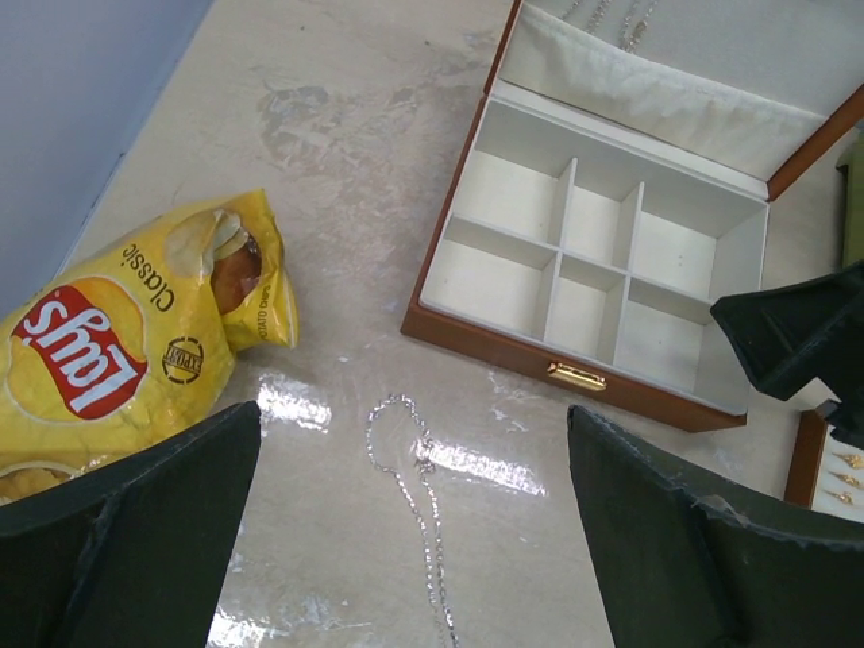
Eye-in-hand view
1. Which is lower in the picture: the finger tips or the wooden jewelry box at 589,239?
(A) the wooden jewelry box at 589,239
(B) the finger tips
(B) the finger tips
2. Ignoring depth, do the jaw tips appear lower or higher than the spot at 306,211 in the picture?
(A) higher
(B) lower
(B) lower
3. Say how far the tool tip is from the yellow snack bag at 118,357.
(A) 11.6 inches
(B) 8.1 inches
(B) 8.1 inches
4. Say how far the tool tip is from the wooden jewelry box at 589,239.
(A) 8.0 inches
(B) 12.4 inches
(B) 12.4 inches
